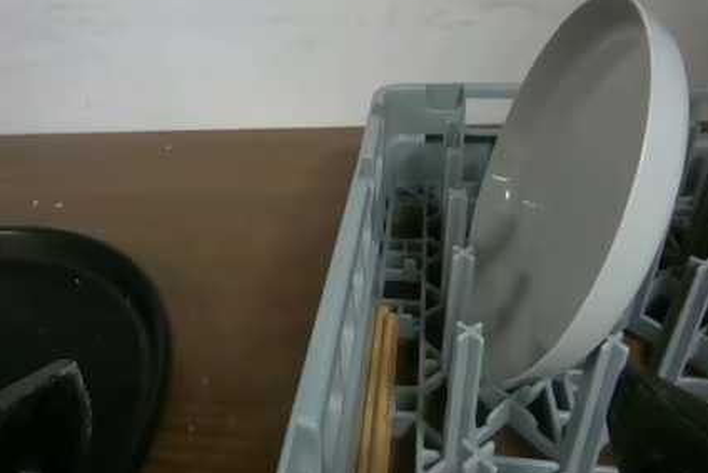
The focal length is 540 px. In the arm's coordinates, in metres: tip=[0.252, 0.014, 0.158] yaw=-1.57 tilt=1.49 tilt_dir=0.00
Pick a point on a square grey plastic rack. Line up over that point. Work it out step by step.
Square grey plastic rack: at (409, 204)
Spot straight below the gripper: below the picture
Gap right in the picture ≈ 0.048 m
Gap up in the picture ≈ 0.322 m
Picture right, in the arm's axes = (cos(yaw), sin(yaw)) = (cos(-1.57), sin(-1.57)) = (0.001, -1.000)
Picture up, in the arm's axes = (-sin(yaw), cos(yaw)) = (1.000, 0.001)
Move = gap right * picture right + gap up * picture up = 0.048 * (0.001, -1.000) + 0.322 * (1.000, 0.001) = (0.322, -0.048) m
Goal = tip + move = (0.252, 0.014) + (0.322, -0.048) = (0.574, -0.034) m
Distance to move = sqrt(0.322^2 + (-0.048)^2) = 0.326 m
Lined up before the move (within 0.02 m)? 0.326 >= 0.02, so no
